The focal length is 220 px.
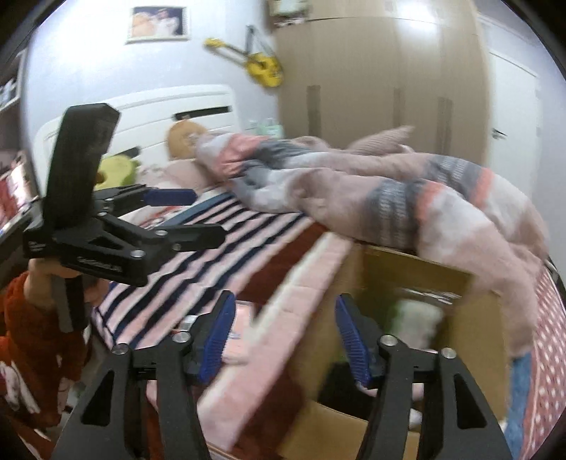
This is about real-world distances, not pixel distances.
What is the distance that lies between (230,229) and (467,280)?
2.011 ft

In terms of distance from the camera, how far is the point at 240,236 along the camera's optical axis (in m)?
0.623

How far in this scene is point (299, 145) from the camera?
0.895m

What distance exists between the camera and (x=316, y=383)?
17.5cm

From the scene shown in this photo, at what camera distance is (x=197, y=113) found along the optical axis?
47.63 inches

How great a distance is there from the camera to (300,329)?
13.57 inches

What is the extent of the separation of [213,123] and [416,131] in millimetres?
1694

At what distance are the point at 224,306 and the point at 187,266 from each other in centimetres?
47.3

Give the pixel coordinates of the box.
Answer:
(480, 342)

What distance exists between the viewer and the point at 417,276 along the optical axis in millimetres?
201

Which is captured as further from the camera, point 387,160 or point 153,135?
point 153,135

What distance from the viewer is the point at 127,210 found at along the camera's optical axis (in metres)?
0.165

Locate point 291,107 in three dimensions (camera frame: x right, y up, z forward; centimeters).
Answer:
(9.1, 142.0, 199.0)

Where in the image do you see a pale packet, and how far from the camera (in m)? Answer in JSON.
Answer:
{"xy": [235, 339], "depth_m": 0.328}

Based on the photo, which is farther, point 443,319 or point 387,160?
point 387,160

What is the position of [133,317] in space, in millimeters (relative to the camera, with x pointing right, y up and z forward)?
(-325, -167, 373)

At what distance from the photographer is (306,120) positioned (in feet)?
6.548

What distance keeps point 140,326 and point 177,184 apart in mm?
721

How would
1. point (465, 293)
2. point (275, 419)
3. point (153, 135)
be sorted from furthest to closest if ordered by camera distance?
1. point (153, 135)
2. point (275, 419)
3. point (465, 293)
